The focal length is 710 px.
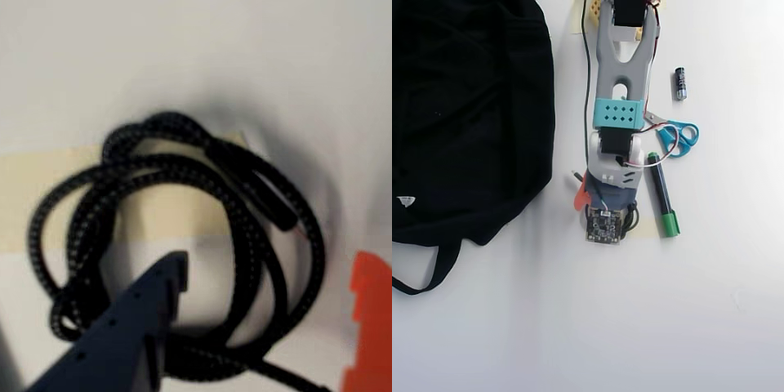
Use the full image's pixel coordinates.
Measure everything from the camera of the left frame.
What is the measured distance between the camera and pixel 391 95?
18.7 cm

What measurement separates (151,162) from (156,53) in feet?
0.09

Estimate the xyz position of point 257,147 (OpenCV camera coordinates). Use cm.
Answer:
(1.7, -1.3, 19.1)

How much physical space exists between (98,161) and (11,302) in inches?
1.91

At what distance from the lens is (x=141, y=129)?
18.1 centimetres

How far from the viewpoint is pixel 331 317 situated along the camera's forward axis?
205 millimetres

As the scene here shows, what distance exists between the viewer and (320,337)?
20.7 cm

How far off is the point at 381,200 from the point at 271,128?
0.04 m

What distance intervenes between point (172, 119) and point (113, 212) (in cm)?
3.1

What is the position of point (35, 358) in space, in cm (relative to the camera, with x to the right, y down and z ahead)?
(-4.6, 4.7, 20.7)

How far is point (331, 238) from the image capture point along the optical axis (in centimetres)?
19.8

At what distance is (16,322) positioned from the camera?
0.20 meters

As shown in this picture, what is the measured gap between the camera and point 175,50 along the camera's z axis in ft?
0.60

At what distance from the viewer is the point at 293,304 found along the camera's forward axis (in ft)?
0.66

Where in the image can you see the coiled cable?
(185, 244)
